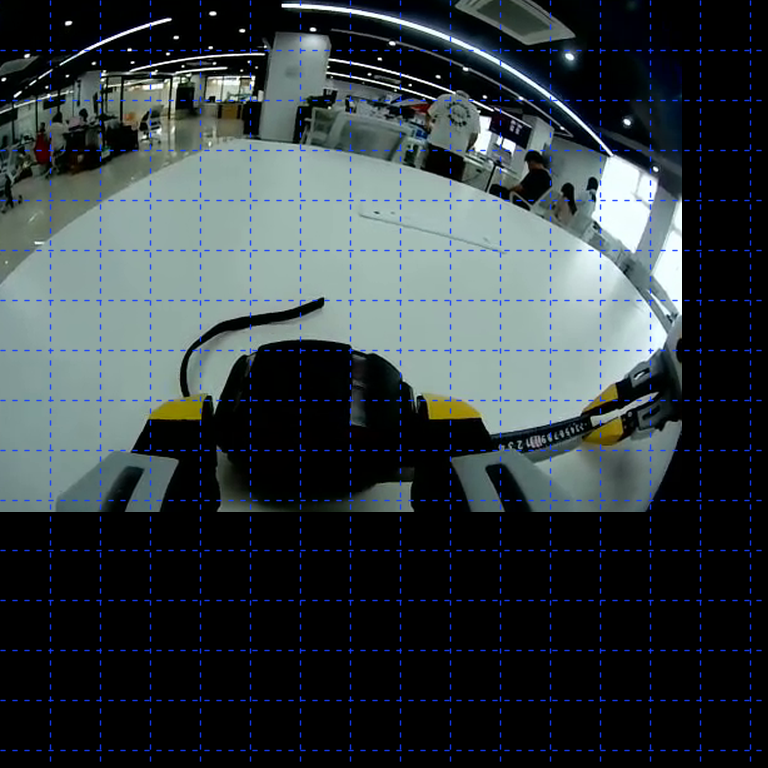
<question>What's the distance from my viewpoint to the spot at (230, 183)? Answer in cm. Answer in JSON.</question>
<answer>{"value_cm": 44.1}</answer>
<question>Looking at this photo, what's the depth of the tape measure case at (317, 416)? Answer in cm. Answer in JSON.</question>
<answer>{"value_cm": 7.0}</answer>
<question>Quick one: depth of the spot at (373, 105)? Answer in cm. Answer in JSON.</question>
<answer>{"value_cm": 527.1}</answer>
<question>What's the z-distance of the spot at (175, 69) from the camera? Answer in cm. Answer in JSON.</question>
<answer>{"value_cm": 432.6}</answer>
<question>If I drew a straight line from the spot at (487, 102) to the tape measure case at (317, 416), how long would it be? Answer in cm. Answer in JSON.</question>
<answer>{"value_cm": 746.4}</answer>
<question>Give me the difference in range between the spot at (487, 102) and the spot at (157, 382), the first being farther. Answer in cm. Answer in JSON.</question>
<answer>{"value_cm": 504.1}</answer>
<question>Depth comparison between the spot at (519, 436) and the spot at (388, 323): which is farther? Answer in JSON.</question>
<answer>{"value": "spot at (388, 323)"}</answer>
